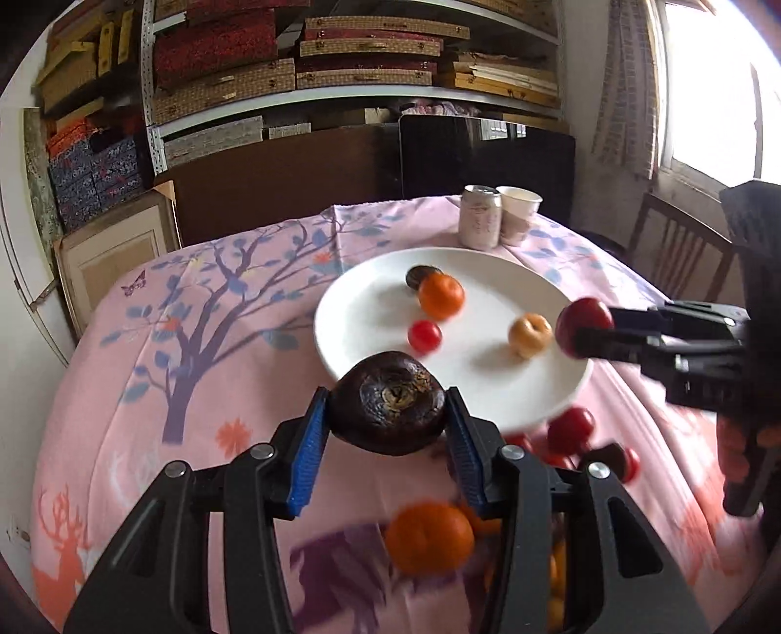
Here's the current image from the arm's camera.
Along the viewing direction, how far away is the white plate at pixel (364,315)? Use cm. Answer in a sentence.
In camera coordinates, the white plate at pixel (364,315) has a depth of 29.6 cm.
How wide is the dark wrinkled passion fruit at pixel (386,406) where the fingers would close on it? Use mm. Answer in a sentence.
The real-world width of the dark wrinkled passion fruit at pixel (386,406) is close to 42 mm.
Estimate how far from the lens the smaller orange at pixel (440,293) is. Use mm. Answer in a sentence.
The depth of the smaller orange at pixel (440,293) is 274 mm.
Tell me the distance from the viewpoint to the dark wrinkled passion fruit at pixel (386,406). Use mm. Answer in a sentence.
The dark wrinkled passion fruit at pixel (386,406) is at a depth of 102 mm.
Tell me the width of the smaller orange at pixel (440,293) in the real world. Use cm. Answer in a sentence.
Measured across, the smaller orange at pixel (440,293) comes to 4.4 cm.
